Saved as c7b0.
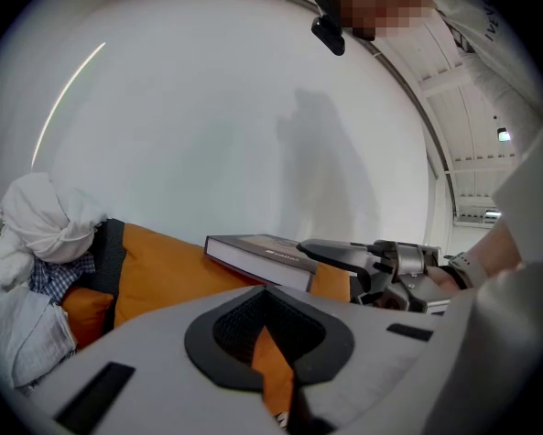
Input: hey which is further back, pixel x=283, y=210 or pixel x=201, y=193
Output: Pixel x=283, y=210
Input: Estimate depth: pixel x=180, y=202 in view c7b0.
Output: 32.7 centimeters
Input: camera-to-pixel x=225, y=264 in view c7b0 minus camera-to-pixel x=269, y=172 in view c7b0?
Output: -22.9 centimeters
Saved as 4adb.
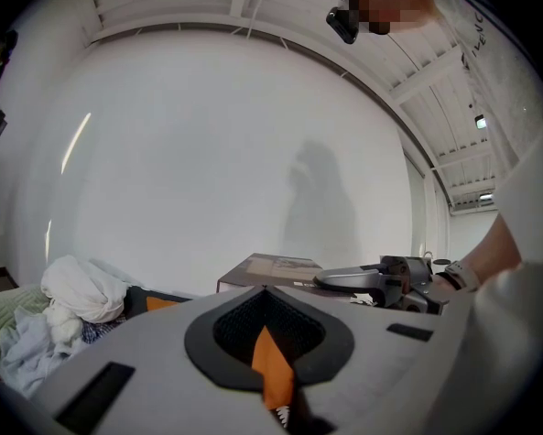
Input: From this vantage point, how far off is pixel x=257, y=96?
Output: 63.3 centimeters
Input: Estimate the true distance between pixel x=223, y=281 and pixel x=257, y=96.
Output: 90.1 centimeters
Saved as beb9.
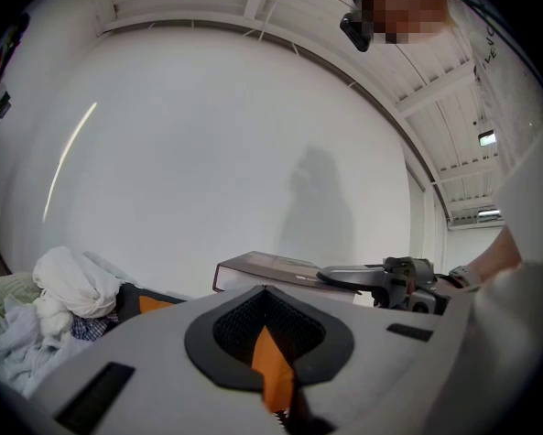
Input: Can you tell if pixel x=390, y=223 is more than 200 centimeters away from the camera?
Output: No
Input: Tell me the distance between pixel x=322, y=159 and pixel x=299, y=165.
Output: 16.6 centimeters
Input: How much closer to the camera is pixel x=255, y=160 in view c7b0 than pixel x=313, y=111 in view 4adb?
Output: 35.1 centimeters
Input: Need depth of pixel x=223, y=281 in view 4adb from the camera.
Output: 14.2 centimeters
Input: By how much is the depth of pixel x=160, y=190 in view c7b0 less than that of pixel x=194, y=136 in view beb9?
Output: 19.0 centimeters
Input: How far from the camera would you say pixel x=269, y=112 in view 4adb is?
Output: 63.8 centimeters
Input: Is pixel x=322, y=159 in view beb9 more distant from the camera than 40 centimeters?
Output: Yes
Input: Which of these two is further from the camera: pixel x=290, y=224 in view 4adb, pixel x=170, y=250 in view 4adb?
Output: Pixel x=290, y=224 in view 4adb
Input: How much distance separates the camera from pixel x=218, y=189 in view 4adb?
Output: 51.5 centimeters
